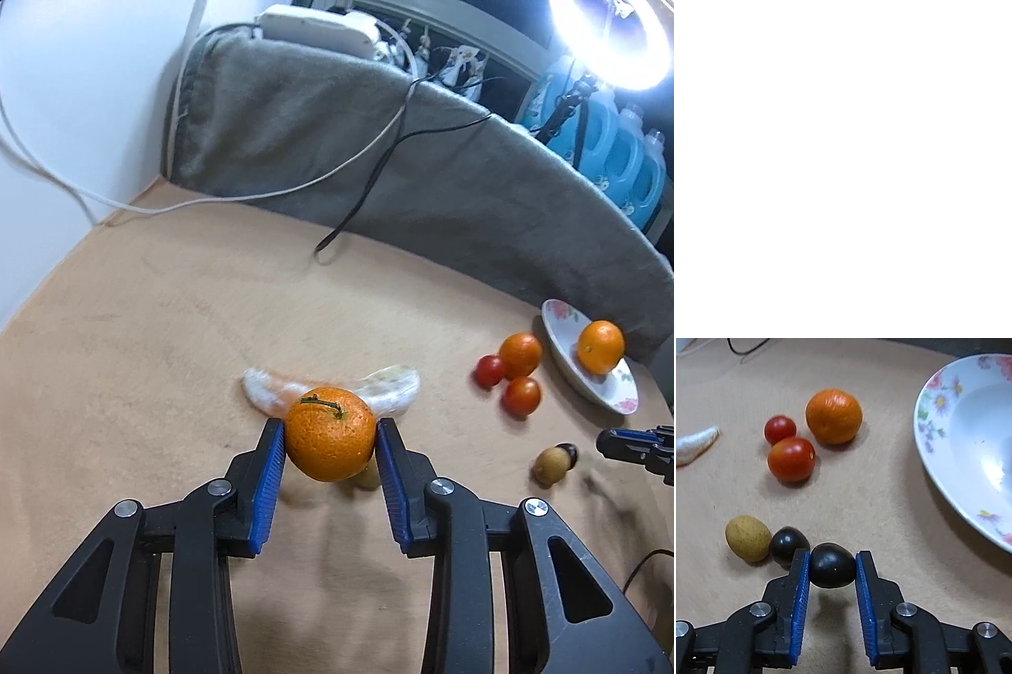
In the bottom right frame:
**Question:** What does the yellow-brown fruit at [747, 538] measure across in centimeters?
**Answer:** 3.1 cm

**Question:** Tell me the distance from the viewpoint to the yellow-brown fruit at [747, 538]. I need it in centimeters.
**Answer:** 14.9 cm

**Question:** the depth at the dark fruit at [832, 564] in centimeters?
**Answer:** 11.3 cm

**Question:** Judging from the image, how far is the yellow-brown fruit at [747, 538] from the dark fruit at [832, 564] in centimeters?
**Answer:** 6.1 cm

